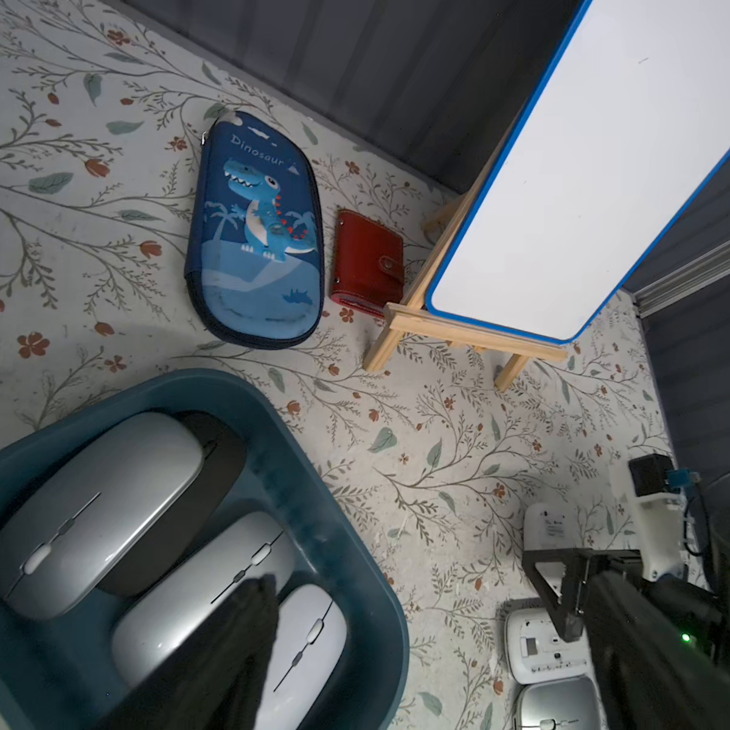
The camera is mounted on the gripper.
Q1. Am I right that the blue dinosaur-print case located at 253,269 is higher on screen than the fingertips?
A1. Yes.

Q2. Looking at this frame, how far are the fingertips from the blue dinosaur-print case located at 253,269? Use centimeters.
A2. Around 31.0cm.

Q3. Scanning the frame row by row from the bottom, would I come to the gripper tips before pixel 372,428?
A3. Yes.

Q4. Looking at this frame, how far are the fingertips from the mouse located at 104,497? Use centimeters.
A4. Around 21.8cm.

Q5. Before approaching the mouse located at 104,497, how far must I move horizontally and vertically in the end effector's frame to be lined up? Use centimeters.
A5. 17.5cm left, 7.3cm down.

